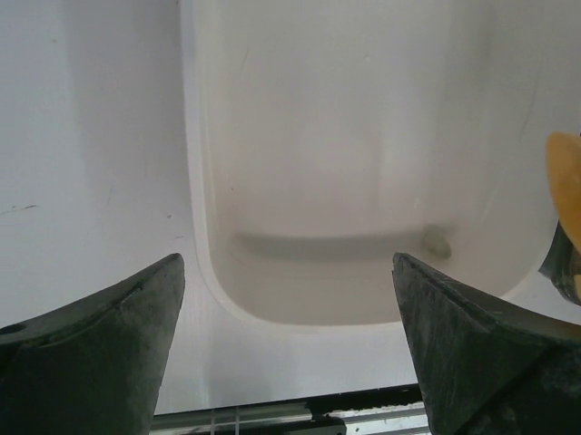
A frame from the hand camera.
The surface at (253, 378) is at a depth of 38.5 cm.
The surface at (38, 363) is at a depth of 6.5 cm.
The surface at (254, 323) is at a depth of 27.1 cm.
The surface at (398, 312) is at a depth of 31.5 cm.
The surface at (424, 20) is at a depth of 33.8 cm.
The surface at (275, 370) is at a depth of 38.9 cm.
